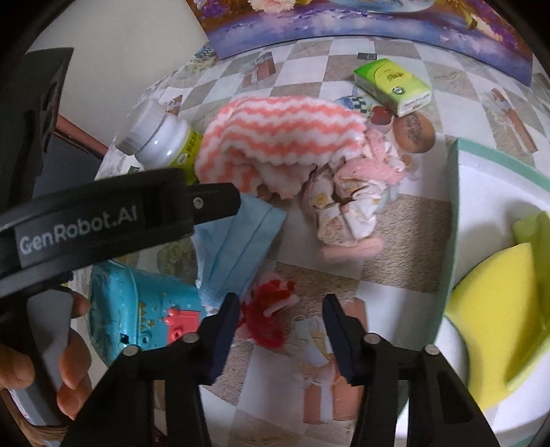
Relative to the camera, the green tissue pack at <392, 86> sits at a depth of 12.4 cm.
The camera is separated from the teal plastic toy at <138, 309> by 9.8 cm.
Along the camera's viewing axis, the spot at <307, 134> is 13.2 cm out.
From the camera's viewpoint, the farther of the spot at <291, 162> and the spot at <452, 217> is the spot at <291, 162>.
